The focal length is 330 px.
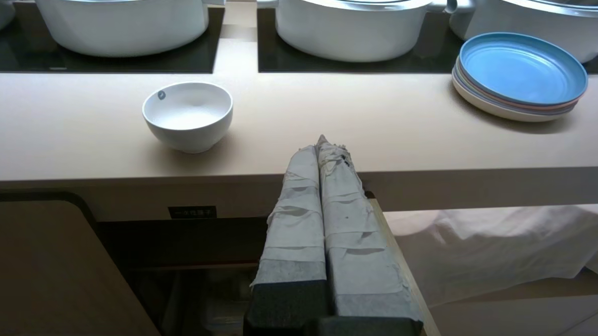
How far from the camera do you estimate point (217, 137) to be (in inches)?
15.37

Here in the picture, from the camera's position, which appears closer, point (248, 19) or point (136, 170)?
point (136, 170)

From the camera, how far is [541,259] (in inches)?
28.42

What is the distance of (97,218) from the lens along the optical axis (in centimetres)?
40.5

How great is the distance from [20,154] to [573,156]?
2.388 feet

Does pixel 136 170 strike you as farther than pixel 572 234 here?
No

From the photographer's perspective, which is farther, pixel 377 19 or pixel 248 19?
pixel 248 19

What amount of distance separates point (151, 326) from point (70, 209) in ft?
1.249

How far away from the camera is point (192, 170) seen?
15.20 inches

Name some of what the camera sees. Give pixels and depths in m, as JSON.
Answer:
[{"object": "cabinet", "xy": [38, 271], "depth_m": 0.458}, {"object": "small black label", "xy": [192, 211], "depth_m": 0.405}]

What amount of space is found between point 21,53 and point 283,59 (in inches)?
18.40

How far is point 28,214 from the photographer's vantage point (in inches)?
14.69

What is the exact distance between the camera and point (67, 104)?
0.461m

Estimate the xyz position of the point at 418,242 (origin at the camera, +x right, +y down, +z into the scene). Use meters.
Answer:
(0.248, 0.155, 0.674)

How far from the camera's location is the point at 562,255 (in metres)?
0.721

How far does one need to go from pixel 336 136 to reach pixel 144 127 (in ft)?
0.868

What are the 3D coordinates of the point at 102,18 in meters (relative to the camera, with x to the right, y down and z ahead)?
(-0.315, -0.239, 0.507)

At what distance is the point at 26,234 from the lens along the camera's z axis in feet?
1.303
